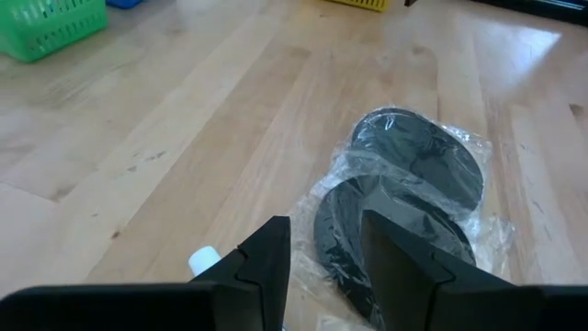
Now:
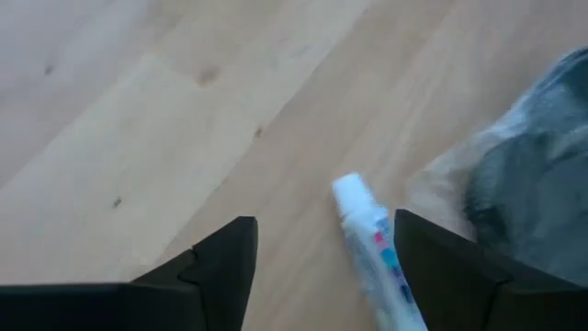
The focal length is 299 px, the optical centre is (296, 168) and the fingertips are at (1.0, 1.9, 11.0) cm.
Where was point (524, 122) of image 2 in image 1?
[346, 169]
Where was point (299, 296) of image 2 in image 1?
out of view
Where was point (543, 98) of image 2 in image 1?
[358, 150]
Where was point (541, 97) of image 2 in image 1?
[356, 148]
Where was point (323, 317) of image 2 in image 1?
out of view
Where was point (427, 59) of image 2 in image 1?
[269, 142]
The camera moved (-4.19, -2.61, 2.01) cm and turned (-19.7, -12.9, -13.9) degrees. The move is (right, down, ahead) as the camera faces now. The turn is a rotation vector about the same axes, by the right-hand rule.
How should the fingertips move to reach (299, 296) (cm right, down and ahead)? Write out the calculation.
Match in image 1: out of view, so can't triangulate
Depth ≈ 14.9 cm
Right of the camera = (x - centre x) · depth / focal length = (299 - 296) · 14.9 / 299 = 0.1 cm
Down from the camera = (y - centre y) · depth / focal length = (296 - 168) · 14.9 / 299 = 6.4 cm
Offset = (right, down, depth) - fingertips = (0.1, 6.4, 14.9) - (1.0, 1.9, 11.0) = (-0.9, 4.5, 3.9) cm
Between the fingers? no
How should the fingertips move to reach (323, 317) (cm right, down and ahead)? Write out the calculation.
Match in image 1: out of view, so can't triangulate
Depth ≈ 14.6 cm
Right of the camera = (x - centre x) · depth / focal length = (323 - 296) · 14.6 / 299 = 1.3 cm
Down from the camera = (y - centre y) · depth / focal length = (317 - 168) · 14.6 / 299 = 7.3 cm
Offset = (right, down, depth) - fingertips = (1.3, 7.3, 14.6) - (1.0, 1.9, 11.0) = (0.3, 5.4, 3.6) cm
Between the fingers? no
